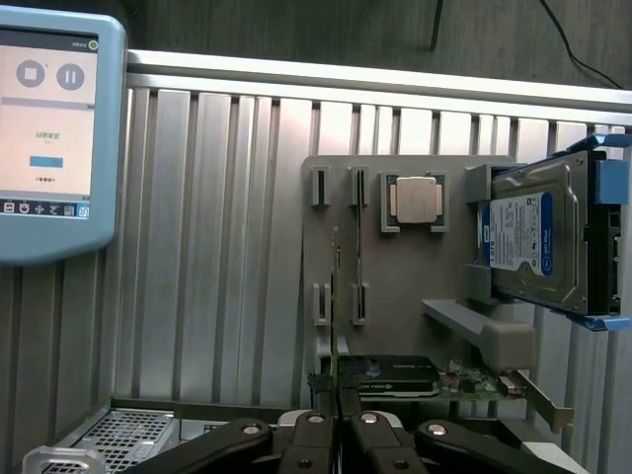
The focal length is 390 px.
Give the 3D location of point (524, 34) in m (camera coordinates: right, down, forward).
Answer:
(0.669, -0.662, 1.226)

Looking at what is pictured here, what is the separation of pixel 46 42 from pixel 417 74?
1.126 feet

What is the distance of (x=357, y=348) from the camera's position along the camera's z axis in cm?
37.2

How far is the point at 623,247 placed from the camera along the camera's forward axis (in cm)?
23.2

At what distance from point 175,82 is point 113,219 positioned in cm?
14.5

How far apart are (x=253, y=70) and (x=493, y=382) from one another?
35.7cm

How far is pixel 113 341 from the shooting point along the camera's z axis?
0.378 m

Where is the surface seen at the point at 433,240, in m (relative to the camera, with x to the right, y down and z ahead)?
(0.114, -0.001, 0.376)

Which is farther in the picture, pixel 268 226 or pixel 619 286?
pixel 268 226

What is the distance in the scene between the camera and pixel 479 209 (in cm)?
36.2

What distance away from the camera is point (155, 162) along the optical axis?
1.238ft

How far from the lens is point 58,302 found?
37.5cm

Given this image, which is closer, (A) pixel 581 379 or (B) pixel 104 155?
(B) pixel 104 155

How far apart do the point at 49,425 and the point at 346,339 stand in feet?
0.977

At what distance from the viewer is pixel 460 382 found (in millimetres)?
316

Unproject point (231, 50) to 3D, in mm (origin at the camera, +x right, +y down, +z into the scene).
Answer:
(-258, -588, 1190)

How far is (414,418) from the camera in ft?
1.262

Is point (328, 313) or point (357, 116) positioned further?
point (357, 116)

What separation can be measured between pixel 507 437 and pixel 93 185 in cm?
44.3

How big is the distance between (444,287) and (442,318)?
2.13 inches

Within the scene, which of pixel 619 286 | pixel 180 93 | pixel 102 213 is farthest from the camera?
pixel 180 93

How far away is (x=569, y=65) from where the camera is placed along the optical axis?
1.233 meters

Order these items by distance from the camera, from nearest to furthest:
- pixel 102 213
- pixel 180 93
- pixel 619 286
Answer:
1. pixel 619 286
2. pixel 102 213
3. pixel 180 93
